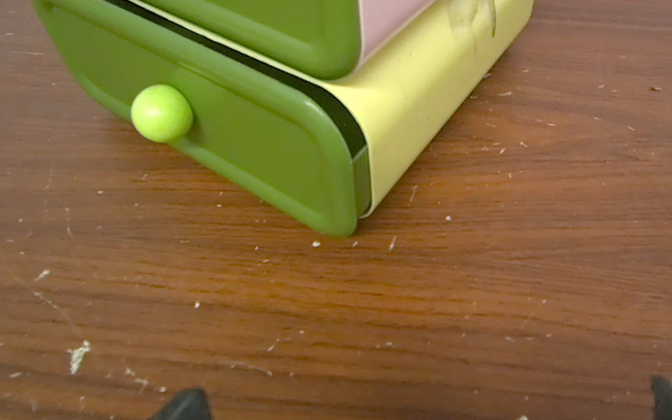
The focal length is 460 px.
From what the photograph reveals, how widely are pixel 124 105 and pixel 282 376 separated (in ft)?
0.539

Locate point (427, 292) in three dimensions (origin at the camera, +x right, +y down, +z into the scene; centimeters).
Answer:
(4.2, 3.4, 20.8)

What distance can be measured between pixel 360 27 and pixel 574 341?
5.86 inches

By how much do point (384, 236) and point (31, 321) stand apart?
151mm

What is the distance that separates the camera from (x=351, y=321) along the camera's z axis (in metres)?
0.203

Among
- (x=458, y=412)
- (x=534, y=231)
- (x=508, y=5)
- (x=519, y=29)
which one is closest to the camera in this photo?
(x=458, y=412)

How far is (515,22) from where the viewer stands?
0.964ft

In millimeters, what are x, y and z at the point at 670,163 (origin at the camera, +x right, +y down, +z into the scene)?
(200, -25, 245)

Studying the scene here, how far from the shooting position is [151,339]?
20.8cm

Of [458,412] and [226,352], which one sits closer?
[458,412]

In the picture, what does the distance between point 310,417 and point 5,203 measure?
0.633ft

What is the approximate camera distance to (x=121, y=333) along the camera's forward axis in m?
0.211

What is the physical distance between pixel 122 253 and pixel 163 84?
0.076m

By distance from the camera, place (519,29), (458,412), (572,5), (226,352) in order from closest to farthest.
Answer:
1. (458,412)
2. (226,352)
3. (519,29)
4. (572,5)

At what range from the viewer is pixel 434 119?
0.237 m

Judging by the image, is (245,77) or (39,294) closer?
(245,77)

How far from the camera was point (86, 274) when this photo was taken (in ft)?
0.757

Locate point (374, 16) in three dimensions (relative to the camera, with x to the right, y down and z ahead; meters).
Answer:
(0.014, -0.064, 0.155)

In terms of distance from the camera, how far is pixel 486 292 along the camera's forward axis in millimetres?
206

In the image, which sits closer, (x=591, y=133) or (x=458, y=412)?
(x=458, y=412)

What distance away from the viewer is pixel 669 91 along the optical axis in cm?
28.6

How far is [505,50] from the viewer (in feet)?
1.064

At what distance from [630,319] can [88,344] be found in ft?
0.745
